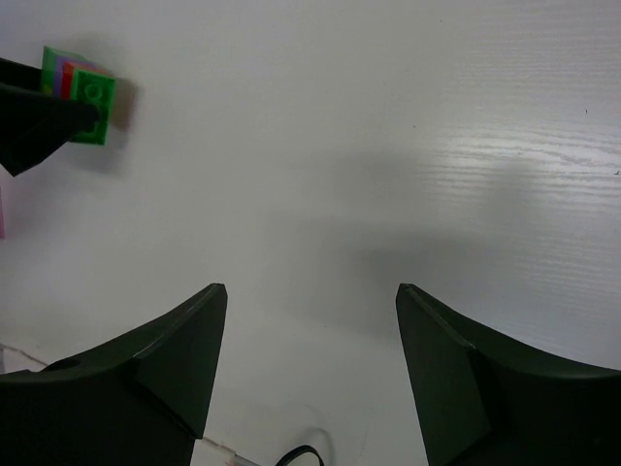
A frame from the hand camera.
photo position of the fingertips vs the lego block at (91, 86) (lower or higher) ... lower
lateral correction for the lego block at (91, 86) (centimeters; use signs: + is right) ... -19.2
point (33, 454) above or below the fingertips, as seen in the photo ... below
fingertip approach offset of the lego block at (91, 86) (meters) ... 0.237
